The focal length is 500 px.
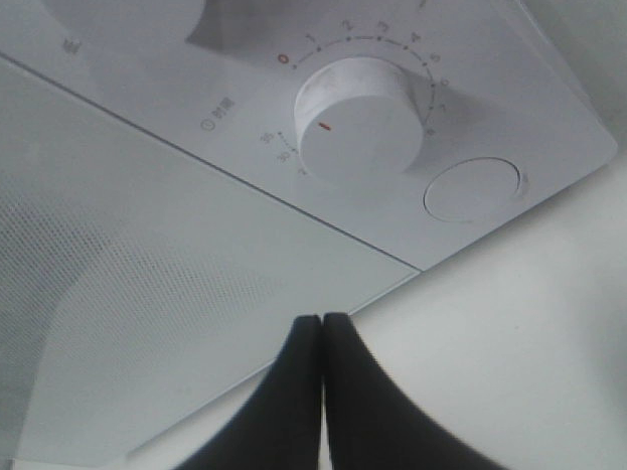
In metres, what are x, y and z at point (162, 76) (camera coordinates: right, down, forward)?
(-0.042, -0.044, 0.140)

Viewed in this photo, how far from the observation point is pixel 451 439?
2.74 inches

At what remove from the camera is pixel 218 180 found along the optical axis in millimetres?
173

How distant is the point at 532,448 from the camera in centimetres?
18.4

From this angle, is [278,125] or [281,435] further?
[278,125]

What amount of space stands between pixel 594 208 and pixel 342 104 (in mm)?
126

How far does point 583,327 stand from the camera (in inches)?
7.35

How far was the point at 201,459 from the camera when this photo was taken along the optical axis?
0.216ft

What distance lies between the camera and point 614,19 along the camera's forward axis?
22.7 centimetres

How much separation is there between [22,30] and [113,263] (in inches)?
3.98

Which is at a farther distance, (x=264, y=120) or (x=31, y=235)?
(x=31, y=235)

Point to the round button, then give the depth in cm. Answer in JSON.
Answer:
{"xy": [473, 190], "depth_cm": 18.8}

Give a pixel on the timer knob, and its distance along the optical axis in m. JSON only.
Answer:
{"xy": [358, 117], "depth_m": 0.135}

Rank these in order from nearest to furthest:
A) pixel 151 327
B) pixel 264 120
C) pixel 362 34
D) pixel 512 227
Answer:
pixel 362 34, pixel 264 120, pixel 512 227, pixel 151 327

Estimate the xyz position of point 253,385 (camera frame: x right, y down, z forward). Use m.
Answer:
(-0.038, 0.094, 0.317)

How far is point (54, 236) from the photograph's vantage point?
0.19 metres

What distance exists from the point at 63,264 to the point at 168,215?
53 mm

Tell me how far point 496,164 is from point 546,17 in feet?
0.43

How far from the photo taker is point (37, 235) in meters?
0.19
